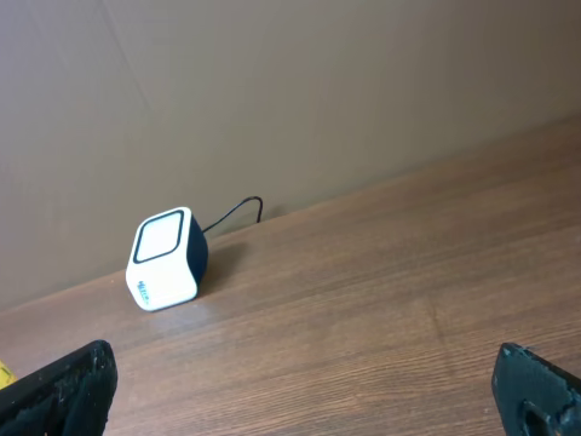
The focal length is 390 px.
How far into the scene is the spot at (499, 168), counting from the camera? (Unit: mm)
508

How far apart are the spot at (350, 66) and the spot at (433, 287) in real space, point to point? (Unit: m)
0.343

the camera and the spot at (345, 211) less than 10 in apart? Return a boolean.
false

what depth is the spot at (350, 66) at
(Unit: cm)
55.3

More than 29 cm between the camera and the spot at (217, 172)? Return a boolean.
true

